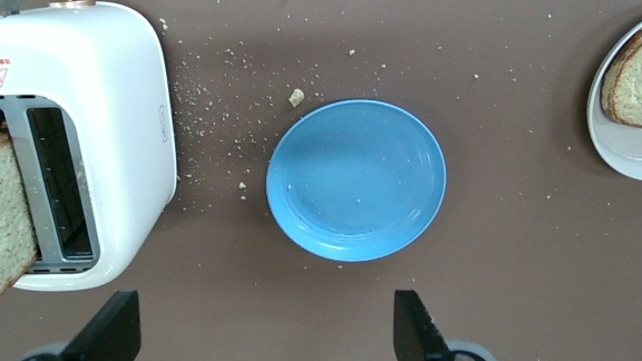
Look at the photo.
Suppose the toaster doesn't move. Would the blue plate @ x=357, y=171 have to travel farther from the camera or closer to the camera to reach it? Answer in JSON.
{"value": "closer"}

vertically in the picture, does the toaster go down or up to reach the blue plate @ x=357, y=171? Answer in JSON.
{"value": "down"}

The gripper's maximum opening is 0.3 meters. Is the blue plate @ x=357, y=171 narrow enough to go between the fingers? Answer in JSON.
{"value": true}

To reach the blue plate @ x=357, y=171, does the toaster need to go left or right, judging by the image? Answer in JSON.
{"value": "right"}

